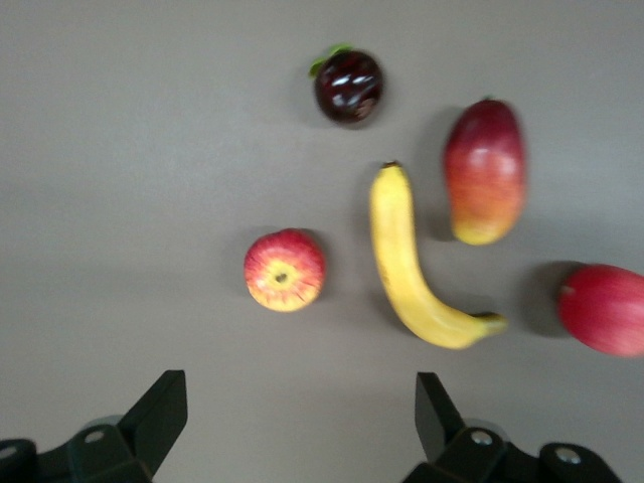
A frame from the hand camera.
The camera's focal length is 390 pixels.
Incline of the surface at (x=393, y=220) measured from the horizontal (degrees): 5
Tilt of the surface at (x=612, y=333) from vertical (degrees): 63
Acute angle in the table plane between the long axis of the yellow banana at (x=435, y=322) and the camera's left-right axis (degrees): 54
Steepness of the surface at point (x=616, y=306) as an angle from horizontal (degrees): 20
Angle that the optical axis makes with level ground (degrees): 81
